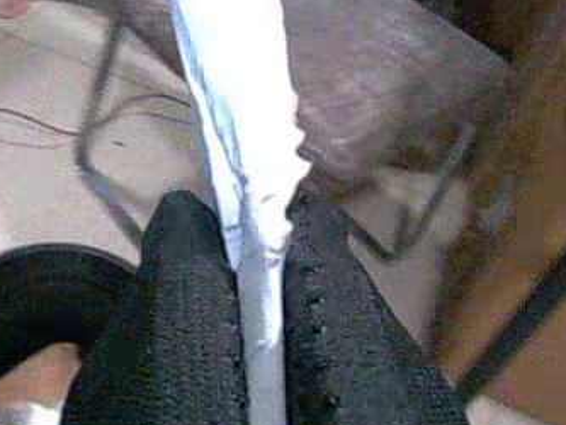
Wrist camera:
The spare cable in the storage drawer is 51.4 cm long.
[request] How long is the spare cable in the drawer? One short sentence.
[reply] The spare cable is 51.4 cm long.
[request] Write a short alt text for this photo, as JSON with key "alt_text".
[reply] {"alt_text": "Wrist-camera view of two dark textured gripper fingers with a shiny white and silver item between them, near a grey-brown tabletop"}
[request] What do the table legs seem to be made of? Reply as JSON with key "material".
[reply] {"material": "metal"}
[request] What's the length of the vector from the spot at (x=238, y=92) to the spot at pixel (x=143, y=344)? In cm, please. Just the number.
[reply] 3.3
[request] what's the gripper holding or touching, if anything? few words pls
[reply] A shiny white and silver wrapper-like item
